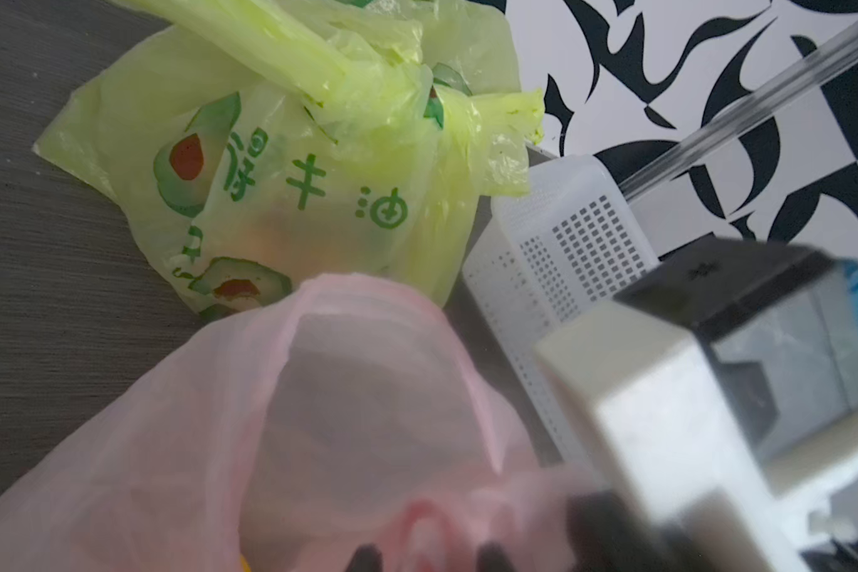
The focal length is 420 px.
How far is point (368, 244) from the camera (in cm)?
20.1
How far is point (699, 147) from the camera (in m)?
0.752
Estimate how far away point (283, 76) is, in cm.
13.8
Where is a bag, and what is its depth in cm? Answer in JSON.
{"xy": [296, 140], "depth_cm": 16.8}
